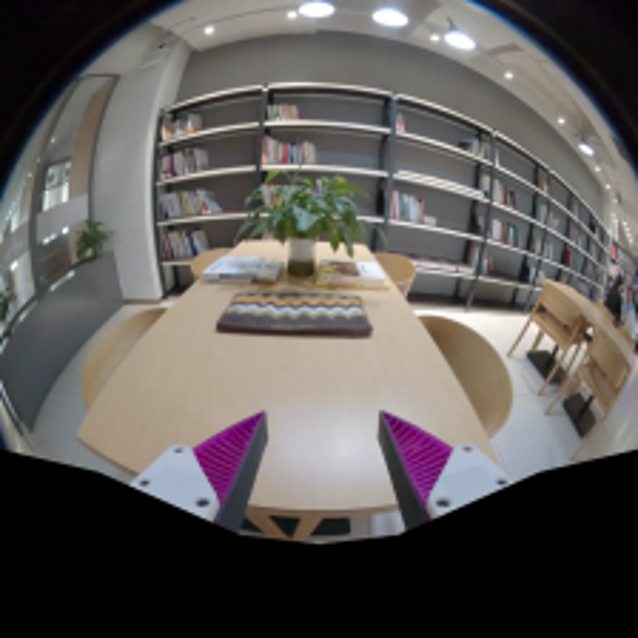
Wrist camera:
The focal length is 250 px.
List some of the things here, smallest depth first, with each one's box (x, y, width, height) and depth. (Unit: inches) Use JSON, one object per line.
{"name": "wooden table", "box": [77, 282, 421, 259], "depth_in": 15.3}
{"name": "wooden chair", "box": [419, 316, 94, 123], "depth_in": 19.8}
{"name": "book", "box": [216, 291, 157, 45], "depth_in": 23.0}
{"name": "green potted plant", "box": [236, 165, 131, 111], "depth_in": 24.1}
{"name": "book", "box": [316, 259, 71, 32], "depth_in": 30.7}
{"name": "book", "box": [202, 256, 80, 26], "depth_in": 31.2}
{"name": "wooden chair", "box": [191, 248, 43, 31], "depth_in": 42.8}
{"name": "wooden chair", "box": [373, 251, 43, 45], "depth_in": 45.4}

